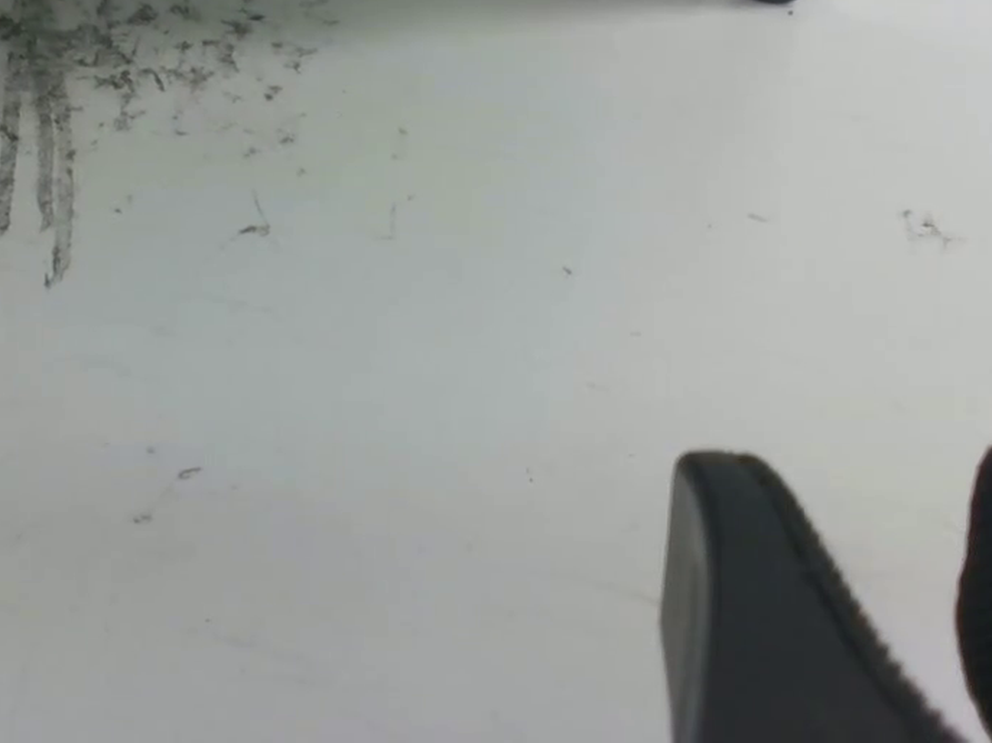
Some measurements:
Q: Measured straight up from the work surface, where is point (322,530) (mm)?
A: 0
